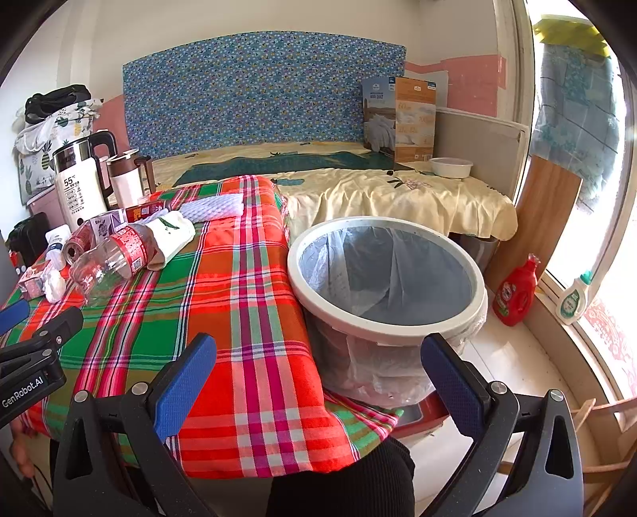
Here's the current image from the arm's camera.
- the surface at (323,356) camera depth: 25 cm
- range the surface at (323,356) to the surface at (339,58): 173 cm
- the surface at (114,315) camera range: 19 cm
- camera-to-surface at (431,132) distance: 117 cm
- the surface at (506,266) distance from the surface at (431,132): 86 cm
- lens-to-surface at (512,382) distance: 60 cm
